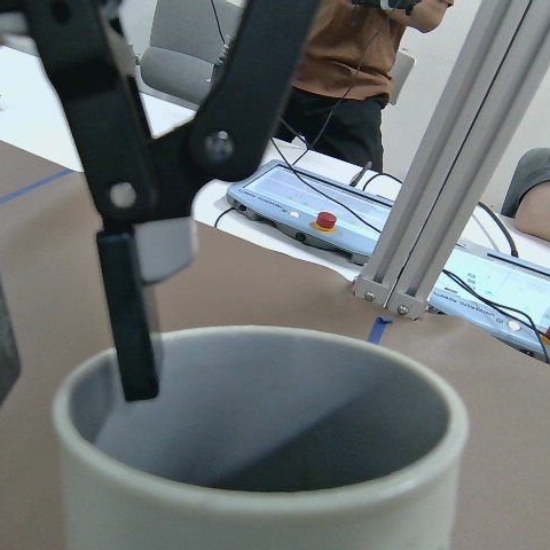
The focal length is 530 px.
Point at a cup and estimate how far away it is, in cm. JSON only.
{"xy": [283, 438], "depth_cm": 15.4}
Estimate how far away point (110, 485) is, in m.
0.093
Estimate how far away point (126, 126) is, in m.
0.104
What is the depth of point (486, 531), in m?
0.332
